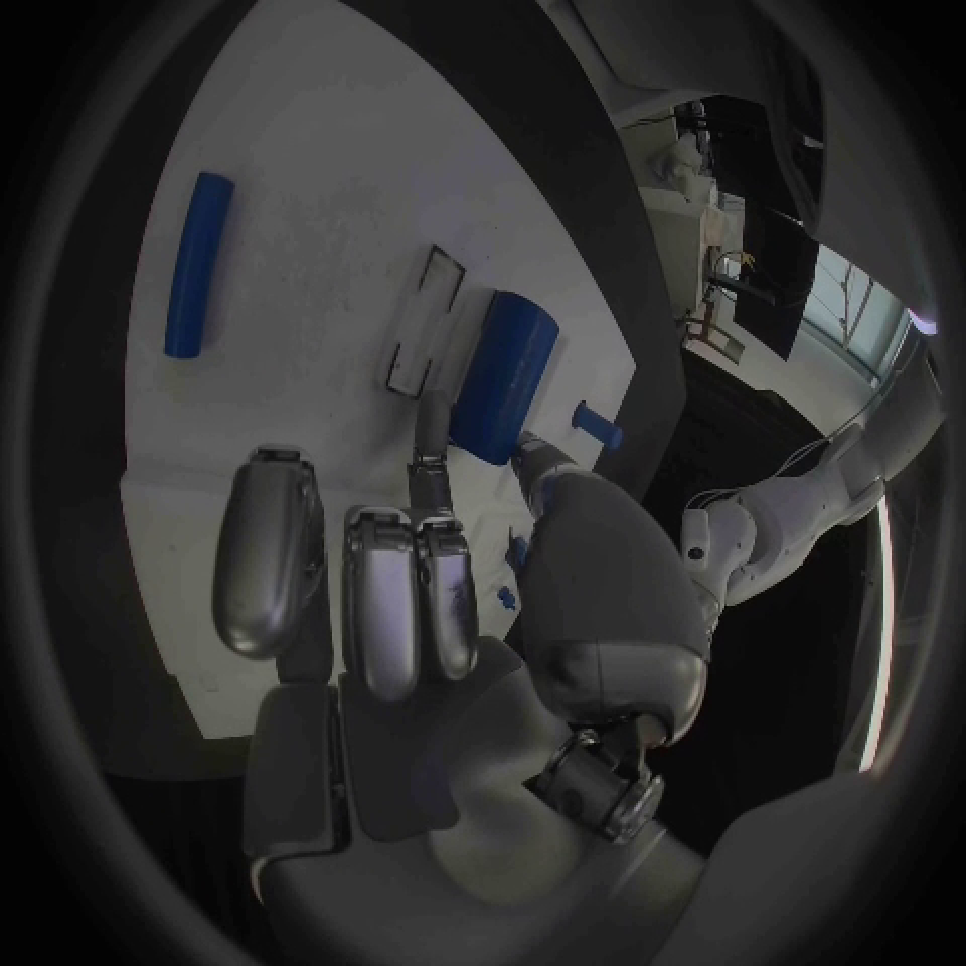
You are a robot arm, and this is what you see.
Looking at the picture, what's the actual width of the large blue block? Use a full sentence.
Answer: The span of the large blue block from edge to edge is 3.4 cm.
